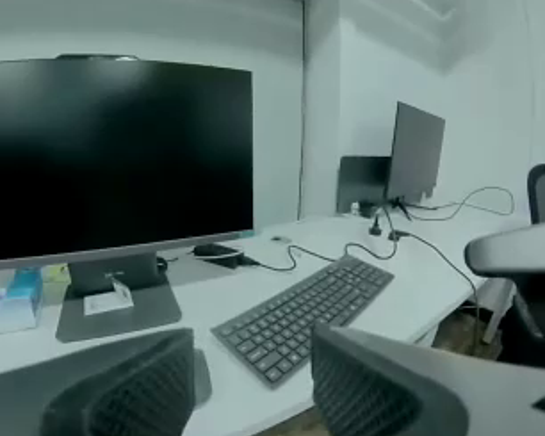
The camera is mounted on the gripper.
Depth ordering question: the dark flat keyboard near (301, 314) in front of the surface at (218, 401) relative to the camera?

no

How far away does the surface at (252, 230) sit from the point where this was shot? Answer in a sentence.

The range from the camera to the surface at (252, 230) is 52.1 centimeters.

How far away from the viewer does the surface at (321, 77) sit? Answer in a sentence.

The photo places the surface at (321, 77) at a depth of 106.1 centimeters.

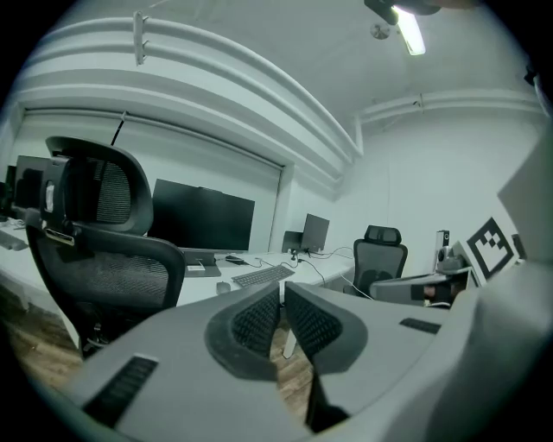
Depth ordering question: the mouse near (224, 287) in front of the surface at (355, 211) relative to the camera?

yes

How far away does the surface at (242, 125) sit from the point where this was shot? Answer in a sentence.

The range from the camera to the surface at (242, 125) is 101.9 centimeters.

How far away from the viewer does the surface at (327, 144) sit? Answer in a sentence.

The photo places the surface at (327, 144) at a depth of 127.3 centimeters.

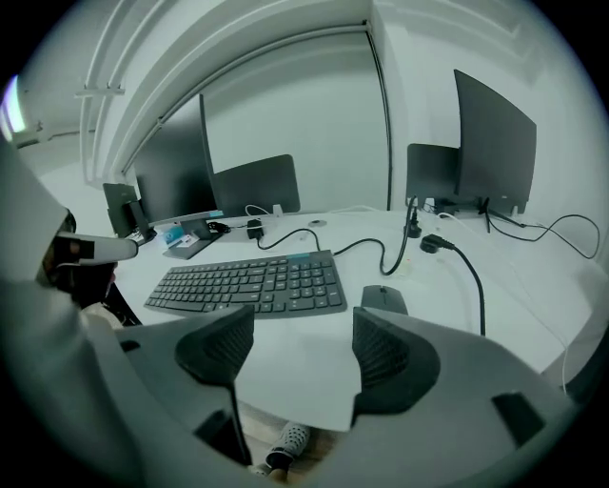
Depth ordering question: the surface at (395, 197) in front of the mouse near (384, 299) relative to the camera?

no

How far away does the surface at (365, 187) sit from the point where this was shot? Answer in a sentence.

The range from the camera to the surface at (365, 187) is 71.5 centimeters.

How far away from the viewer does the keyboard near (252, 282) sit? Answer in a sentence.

The photo places the keyboard near (252, 282) at a depth of 23.8 centimeters.

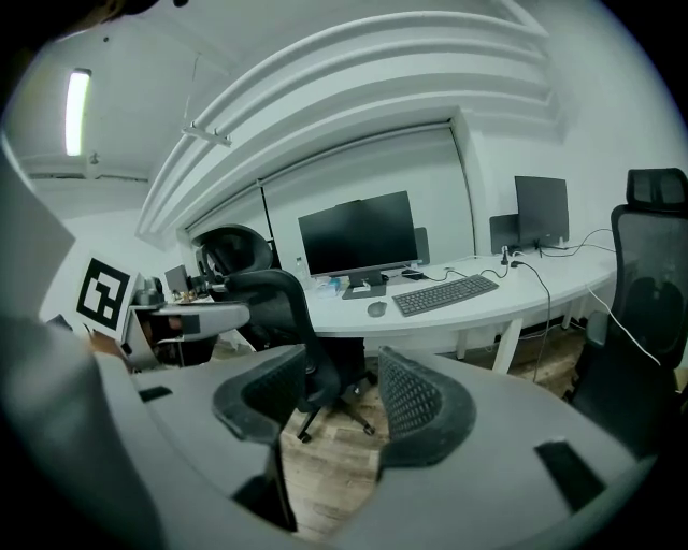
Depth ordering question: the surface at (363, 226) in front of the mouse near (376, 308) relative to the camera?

no

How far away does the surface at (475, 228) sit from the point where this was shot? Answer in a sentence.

The range from the camera to the surface at (475, 228) is 100.3 centimeters.

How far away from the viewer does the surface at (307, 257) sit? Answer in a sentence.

The photo places the surface at (307, 257) at a depth of 81.6 centimeters.

